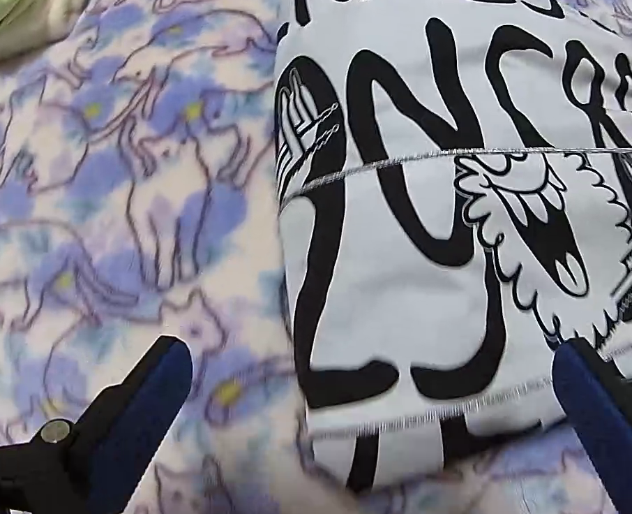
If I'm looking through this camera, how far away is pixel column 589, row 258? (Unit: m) 0.176
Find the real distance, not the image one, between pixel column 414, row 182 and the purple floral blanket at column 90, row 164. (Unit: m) 0.201
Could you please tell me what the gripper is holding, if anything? The gripper isn't holding anything; its jaws are open and empty.
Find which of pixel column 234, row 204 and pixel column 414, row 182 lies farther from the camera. pixel column 234, row 204
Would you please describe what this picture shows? A white fabric item with bold black lettering and cartoon-like drawings lies on a soft, pale blanket patterned with cat outlines and purple-blue flowers, with an open gripper's dark jaws in front.
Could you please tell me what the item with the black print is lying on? It is lying on a pale blanket patterned with cat outlines and purple-blue flowers.
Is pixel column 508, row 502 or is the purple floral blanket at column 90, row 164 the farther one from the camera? purple floral blanket at column 90, row 164
